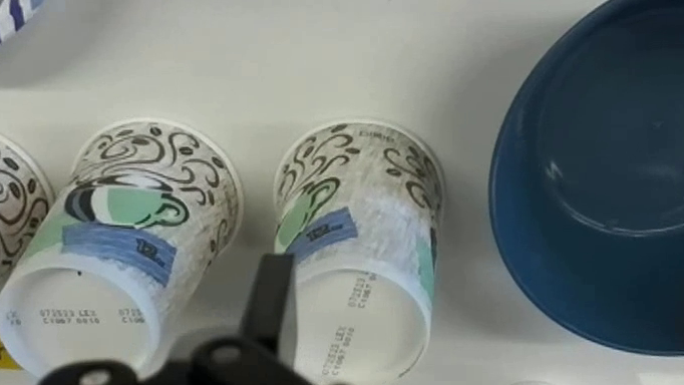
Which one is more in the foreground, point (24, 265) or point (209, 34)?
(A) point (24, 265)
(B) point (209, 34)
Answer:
(A) point (24, 265)
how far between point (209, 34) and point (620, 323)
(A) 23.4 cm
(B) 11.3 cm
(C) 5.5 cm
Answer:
(A) 23.4 cm
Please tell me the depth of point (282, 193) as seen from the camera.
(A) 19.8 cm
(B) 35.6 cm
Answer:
(B) 35.6 cm
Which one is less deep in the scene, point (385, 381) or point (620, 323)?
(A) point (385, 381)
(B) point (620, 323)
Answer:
(A) point (385, 381)
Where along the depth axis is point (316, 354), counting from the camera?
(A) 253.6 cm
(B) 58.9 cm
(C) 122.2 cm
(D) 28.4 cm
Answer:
(D) 28.4 cm
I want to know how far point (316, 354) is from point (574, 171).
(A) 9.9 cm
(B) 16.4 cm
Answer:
(B) 16.4 cm
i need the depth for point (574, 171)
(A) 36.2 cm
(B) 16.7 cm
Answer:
(A) 36.2 cm
